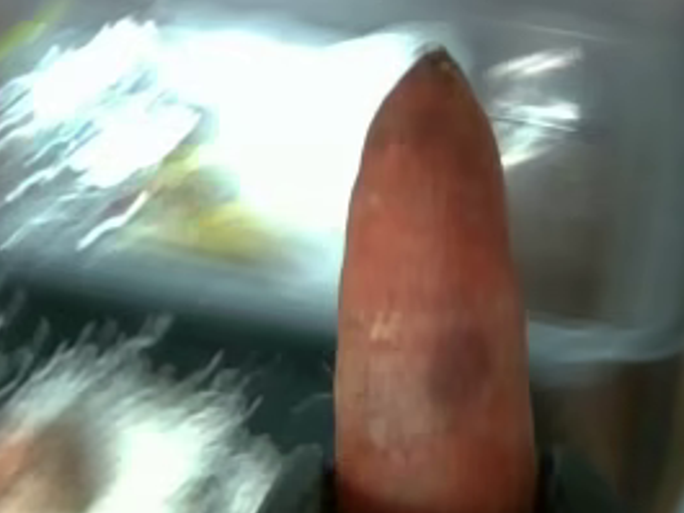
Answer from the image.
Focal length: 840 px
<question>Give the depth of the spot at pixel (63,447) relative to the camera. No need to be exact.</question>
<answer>35 centimeters</answer>
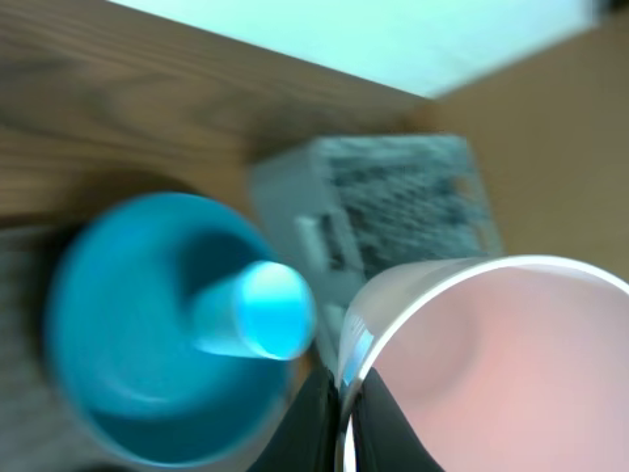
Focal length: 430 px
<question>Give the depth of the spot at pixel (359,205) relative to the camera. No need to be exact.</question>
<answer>60 centimeters</answer>
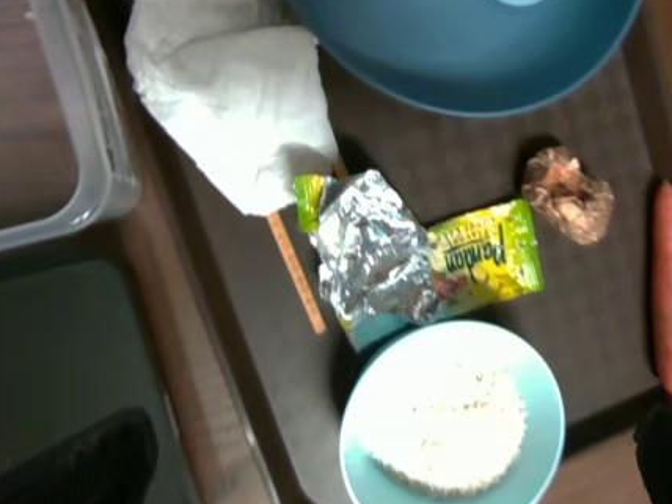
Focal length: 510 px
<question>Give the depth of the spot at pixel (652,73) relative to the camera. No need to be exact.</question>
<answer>30 centimeters</answer>
